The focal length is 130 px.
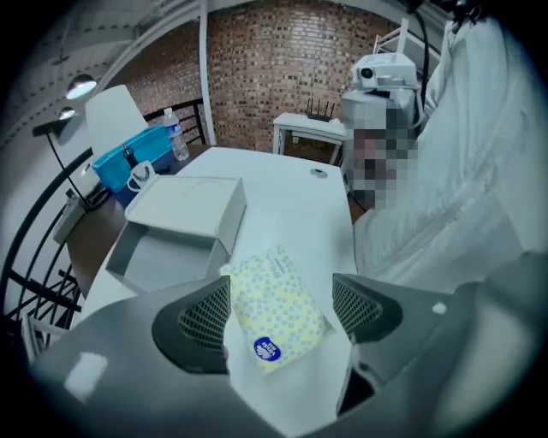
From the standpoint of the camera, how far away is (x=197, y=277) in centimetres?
20.7

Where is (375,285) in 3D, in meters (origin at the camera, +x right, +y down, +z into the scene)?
(0.050, 0.036, 0.053)

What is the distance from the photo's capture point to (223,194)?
0.238 m

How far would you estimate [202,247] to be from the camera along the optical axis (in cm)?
24.6

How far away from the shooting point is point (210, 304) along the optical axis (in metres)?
0.059

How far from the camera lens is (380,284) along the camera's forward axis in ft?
0.171

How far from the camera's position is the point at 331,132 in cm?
115.3

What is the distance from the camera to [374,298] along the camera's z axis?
45 mm

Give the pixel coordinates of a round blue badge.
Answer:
(266, 348)

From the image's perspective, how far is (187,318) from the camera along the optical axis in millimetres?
41
